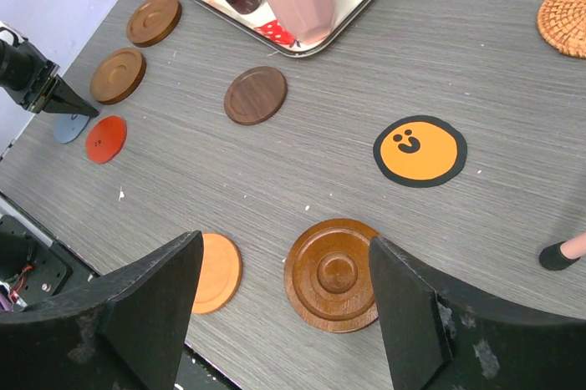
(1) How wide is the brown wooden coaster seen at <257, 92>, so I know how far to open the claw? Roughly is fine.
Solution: Something like 4 inches.
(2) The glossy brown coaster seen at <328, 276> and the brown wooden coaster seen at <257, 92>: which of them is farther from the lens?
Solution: Farther: the brown wooden coaster
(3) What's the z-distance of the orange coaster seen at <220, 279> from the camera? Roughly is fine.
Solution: That's 15 inches.
